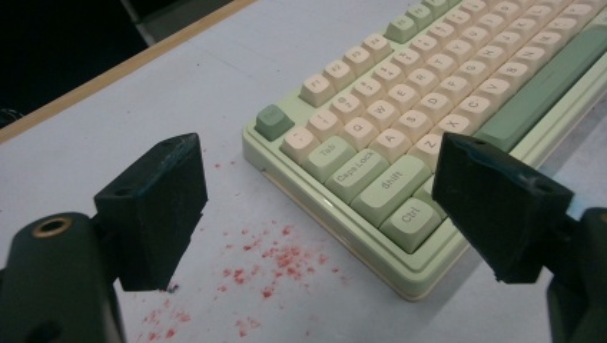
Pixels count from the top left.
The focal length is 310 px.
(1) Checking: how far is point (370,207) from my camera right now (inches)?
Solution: 5.7
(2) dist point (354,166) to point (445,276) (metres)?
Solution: 0.068
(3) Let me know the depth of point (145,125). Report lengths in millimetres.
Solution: 290
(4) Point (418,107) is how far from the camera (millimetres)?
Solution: 180
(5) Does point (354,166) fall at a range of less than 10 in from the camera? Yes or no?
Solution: yes
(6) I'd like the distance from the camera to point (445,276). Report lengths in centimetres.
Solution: 14.6
